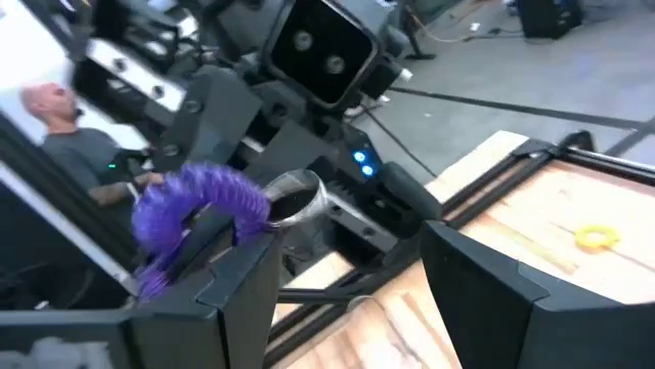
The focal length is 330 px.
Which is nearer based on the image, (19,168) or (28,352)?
(28,352)

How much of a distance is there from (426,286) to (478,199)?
21.2 centimetres

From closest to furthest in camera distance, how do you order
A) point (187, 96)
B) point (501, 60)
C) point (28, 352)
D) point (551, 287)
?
point (28, 352) < point (551, 287) < point (187, 96) < point (501, 60)

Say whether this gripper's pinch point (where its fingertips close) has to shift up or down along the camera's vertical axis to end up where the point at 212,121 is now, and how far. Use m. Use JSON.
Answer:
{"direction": "up", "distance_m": 0.044}

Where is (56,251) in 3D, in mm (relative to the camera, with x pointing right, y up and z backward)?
(-1972, -507, -2427)

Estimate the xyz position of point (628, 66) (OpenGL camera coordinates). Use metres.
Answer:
(1.908, 0.730, -2.077)

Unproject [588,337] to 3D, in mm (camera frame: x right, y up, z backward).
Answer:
(38, -22, -48)

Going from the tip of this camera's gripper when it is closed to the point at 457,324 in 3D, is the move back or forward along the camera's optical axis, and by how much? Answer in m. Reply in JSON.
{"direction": "back", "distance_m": 0.025}

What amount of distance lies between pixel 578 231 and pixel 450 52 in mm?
3871

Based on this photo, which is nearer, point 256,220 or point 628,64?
point 256,220

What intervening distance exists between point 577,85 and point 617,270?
2299 millimetres

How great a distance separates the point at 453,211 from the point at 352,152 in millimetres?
586

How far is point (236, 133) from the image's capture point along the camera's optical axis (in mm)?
142

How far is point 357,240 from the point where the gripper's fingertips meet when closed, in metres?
0.061

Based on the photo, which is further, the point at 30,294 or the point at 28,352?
the point at 30,294

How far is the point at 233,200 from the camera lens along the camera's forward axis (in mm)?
94

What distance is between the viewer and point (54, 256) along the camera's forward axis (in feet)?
7.837

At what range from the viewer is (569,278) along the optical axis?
470mm

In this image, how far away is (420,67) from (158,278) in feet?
14.361

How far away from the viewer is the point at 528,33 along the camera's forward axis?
306.3 cm

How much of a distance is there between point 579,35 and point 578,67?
22.04 inches

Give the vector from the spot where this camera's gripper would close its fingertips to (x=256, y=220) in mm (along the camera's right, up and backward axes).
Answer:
(-31, 7, 8)

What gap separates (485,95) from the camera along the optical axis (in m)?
2.725

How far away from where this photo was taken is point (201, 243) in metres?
0.103

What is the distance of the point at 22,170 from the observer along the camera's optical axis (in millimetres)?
410

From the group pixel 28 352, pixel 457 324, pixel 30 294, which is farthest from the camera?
pixel 30 294

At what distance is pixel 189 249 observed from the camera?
0.102m
